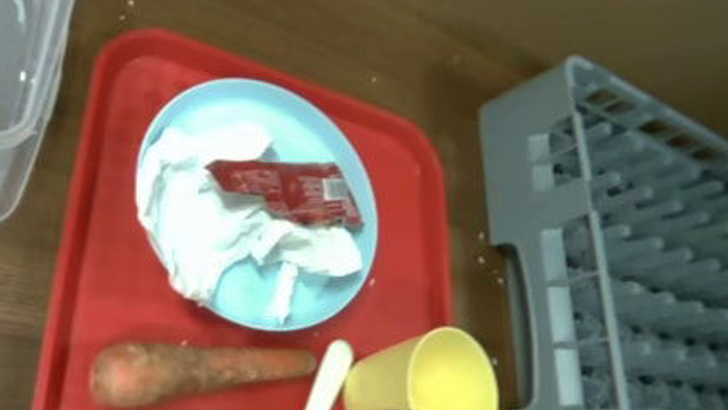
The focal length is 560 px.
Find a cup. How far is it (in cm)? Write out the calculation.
Position in the image: (428, 380)
Edges: (350, 369), (498, 402)
Span in the image = sqrt((498 - 350)^2 + (402 - 369)^2) = 152 px
True span: about 9.9 cm
Distance from the camera = focal length * true span / span in the image = 560 * 9.9 / 152 = 36.5 cm
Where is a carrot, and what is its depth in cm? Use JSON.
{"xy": [146, 374], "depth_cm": 29.7}
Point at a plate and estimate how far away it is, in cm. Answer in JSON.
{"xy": [223, 103], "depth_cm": 40.4}
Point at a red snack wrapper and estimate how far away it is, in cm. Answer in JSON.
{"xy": [305, 192], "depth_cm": 38.5}
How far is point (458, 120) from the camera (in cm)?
55.8
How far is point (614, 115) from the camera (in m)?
0.592
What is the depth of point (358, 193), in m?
0.437
